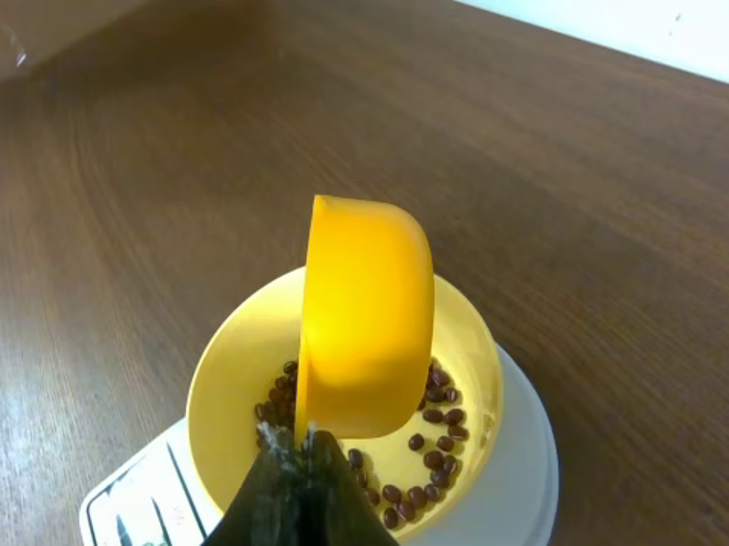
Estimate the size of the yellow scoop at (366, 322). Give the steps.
Actual size ≈ 5.9 cm
Edges: (359, 436), (375, 203)
Apparent size = √((375 − 359)² + (436 − 203)²) = 234 px
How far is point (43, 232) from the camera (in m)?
0.461
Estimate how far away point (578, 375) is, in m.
0.243
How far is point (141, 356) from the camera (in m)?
0.333
